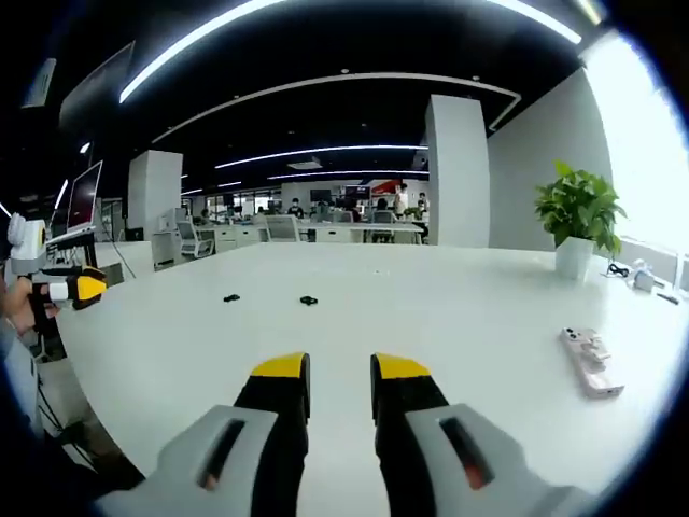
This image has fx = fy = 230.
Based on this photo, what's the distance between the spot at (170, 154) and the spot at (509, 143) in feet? 19.6 feet
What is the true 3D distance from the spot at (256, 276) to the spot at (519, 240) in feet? 9.6 feet
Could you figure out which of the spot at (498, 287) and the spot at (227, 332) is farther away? the spot at (498, 287)
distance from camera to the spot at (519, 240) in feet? 7.2 feet
